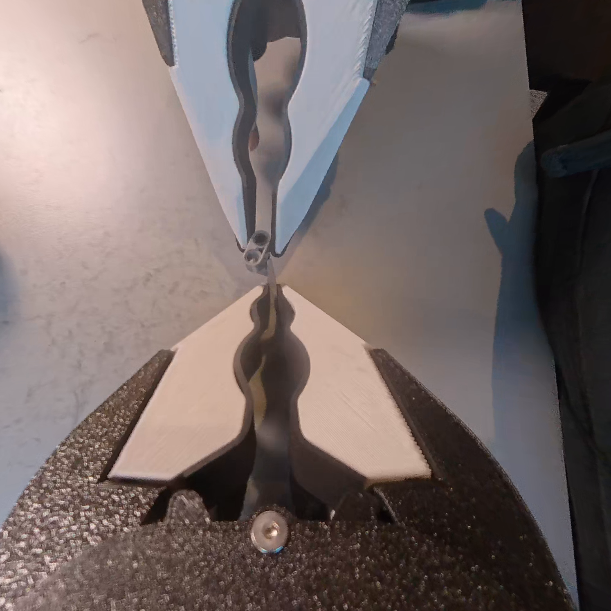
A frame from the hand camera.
What depth does the camera see the pale table at (57,100) at?
a: 0.073 m
b: 0.047 m
c: 0.173 m
d: 0.112 m
-> c: 0.173 m
Please report how much more distance separates the camera from the point at (391,102) than from the point at (588,537).
a: 0.059 m
b: 0.034 m
-> a: 0.059 m
Depth of the point at (85,62) from the viewer?
a: 0.349 m
b: 0.182 m
c: 0.049 m
d: 0.095 m
-> b: 0.182 m
Let me know the depth of the point at (152,278).
a: 0.153 m
b: 0.301 m
-> a: 0.153 m
